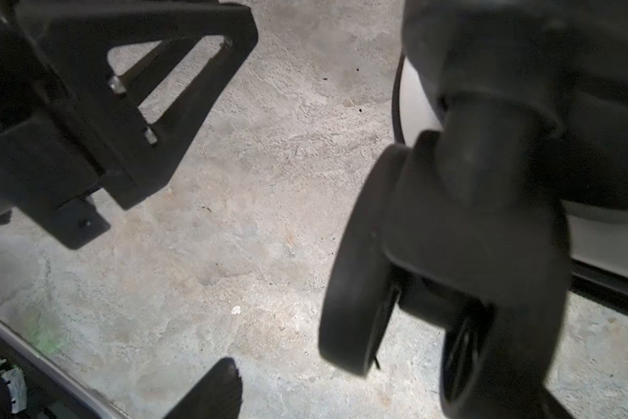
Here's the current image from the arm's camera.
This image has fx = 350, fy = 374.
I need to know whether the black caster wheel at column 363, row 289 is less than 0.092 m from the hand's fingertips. yes
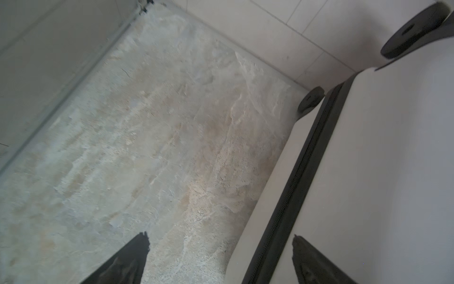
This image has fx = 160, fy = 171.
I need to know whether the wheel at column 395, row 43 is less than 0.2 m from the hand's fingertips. no
